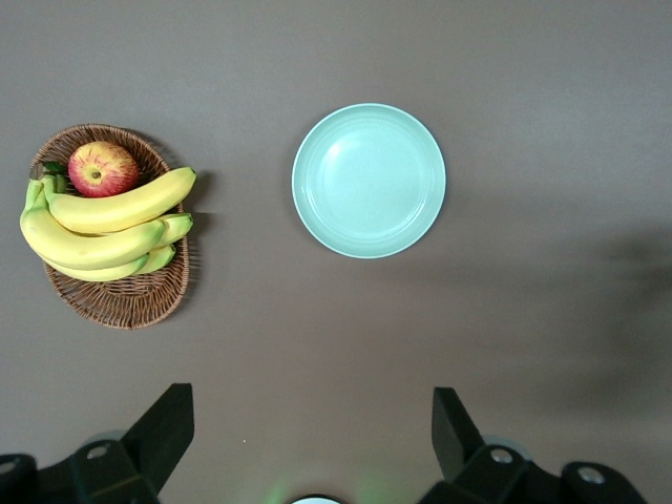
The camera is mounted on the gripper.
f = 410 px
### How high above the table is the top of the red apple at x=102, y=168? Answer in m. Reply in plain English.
Measured up from the table, the highest point of the red apple at x=102, y=168 is at 0.074m.

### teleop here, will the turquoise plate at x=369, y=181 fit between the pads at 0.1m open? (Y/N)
N

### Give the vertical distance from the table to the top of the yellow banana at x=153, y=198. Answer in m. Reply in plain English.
Measured up from the table, the highest point of the yellow banana at x=153, y=198 is at 0.095m.

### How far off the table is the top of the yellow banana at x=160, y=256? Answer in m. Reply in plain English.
The top of the yellow banana at x=160, y=256 is 0.061m above the table.

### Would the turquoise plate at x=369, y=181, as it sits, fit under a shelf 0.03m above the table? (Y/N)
Y

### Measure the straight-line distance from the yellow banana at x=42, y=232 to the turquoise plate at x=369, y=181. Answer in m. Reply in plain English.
The distance of the yellow banana at x=42, y=232 from the turquoise plate at x=369, y=181 is about 0.404m.

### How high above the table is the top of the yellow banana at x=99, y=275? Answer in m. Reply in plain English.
The top of the yellow banana at x=99, y=275 is 0.094m above the table.

